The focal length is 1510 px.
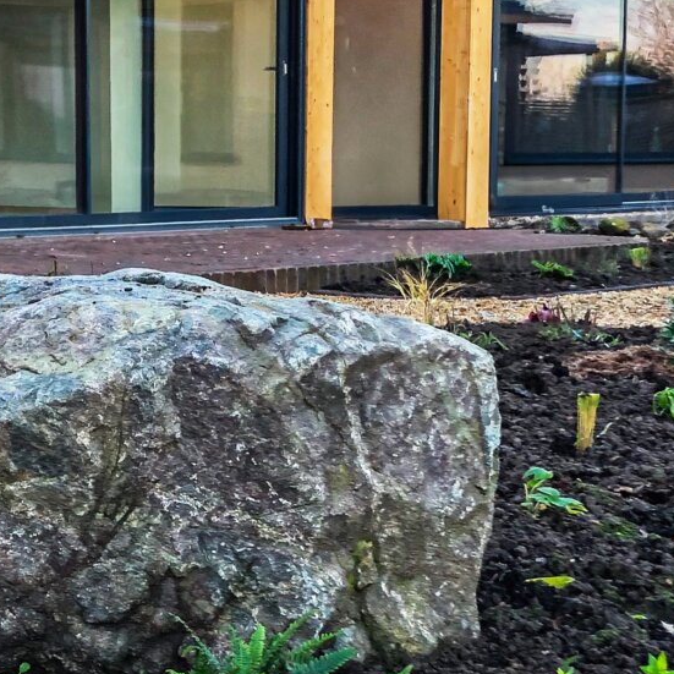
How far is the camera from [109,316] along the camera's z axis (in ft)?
8.83

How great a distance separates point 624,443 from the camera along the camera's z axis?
4.24 m

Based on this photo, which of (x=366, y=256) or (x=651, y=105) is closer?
(x=366, y=256)

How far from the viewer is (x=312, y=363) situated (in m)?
2.61

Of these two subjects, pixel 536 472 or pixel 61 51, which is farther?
pixel 61 51

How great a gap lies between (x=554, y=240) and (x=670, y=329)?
200 inches

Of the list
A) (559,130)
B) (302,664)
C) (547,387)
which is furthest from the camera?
(559,130)

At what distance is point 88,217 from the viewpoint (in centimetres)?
1142

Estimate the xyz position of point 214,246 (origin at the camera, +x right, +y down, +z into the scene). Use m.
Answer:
(-0.81, -0.60, 10.02)

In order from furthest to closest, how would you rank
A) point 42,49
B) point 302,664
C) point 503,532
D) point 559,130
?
point 559,130, point 42,49, point 503,532, point 302,664

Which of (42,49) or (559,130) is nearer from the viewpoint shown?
(42,49)

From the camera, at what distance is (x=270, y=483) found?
8.41ft

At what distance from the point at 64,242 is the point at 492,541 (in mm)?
7241

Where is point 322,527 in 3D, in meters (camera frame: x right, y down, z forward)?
(-0.03, 0.33, 2.59)

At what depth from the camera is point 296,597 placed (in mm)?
2565

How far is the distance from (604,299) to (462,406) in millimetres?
5130

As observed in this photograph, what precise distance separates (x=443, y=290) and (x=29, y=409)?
4709 millimetres

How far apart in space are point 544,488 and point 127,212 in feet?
27.9

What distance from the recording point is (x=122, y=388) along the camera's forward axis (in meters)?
2.52

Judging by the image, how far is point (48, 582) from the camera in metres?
2.56

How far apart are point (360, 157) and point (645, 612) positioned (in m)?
11.9

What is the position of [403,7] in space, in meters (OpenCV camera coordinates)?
(0.61, -3.02, 14.10)

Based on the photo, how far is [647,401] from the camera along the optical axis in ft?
15.8
